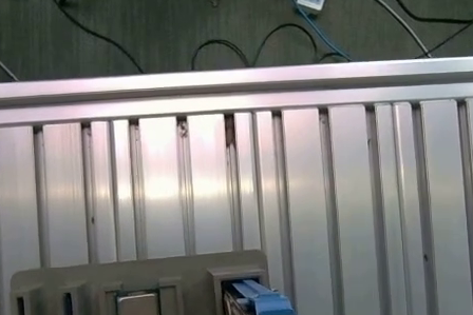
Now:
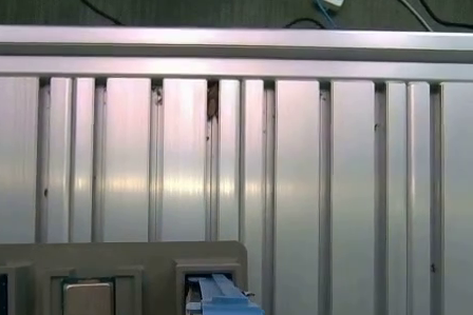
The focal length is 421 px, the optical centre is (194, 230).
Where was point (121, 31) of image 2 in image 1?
[147, 77]
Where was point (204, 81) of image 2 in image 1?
[221, 115]
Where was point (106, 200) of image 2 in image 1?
[146, 222]
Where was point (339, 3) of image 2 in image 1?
[319, 7]
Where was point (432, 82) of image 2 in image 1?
[413, 102]
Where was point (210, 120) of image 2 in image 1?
[228, 147]
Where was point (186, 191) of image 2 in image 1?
[213, 208]
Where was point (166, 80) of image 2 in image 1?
[189, 117]
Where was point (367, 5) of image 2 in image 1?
[346, 7]
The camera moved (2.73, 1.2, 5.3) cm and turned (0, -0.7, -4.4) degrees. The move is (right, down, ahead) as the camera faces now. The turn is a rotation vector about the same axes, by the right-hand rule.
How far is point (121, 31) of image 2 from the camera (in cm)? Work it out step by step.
Match in image 1: (147, 77)
Lens distortion: small
Corrected for the turn = (147, 77) rotated by (0, 0.7, 4.4) degrees = (164, 74)
Parallax in x = 164 - 121 = 43 px
Pixels from centre = 164 - 194 = -30 px
Depth = (focal length · move right - pixels from centre · move ahead) / parallax = (421 · 2.73 - (-30) · 5.3) / 43 = (1149.33 - (-159)) / 43 = 1308.33 / 43 = 30.4 cm
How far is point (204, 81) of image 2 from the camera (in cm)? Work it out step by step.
Match in image 1: (221, 115)
Lens distortion: small
Corrected for the turn = (221, 115) rotated by (0, 0.7, 4.4) degrees = (235, 117)
Parallax in y = 117 - 81 = 36 px
Pixels from centre = 117 - 230 = -113 px
Depth = (focal length · move down - pixels from centre · move ahead) / parallax = (421 · 1.2 - (-113) · 5.3) / 36 = (505.2 - (-598.9)) / 36 = 1104.1 / 36 = 30.7 cm
